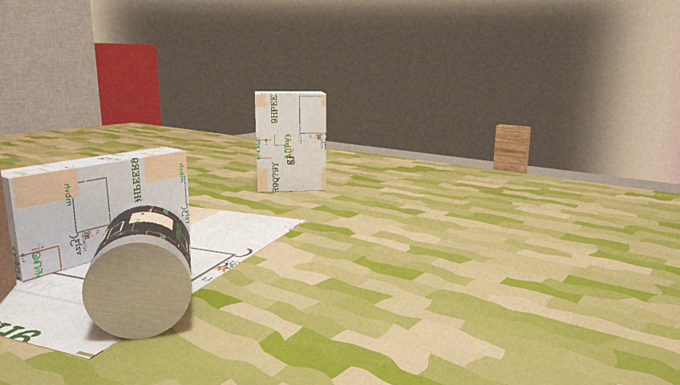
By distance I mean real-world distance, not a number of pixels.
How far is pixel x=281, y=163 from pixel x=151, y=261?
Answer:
roughly 37.2 cm
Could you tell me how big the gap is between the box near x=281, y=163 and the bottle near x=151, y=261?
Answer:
roughly 23.3 cm
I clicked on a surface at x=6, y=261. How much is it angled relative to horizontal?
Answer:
roughly 90°
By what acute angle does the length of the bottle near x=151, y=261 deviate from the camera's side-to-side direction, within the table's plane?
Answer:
roughly 75°
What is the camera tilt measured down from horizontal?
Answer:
roughly 14°
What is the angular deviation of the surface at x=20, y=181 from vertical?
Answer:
roughly 0°
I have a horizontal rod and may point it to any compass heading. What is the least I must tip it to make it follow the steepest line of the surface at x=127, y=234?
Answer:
roughly 11°
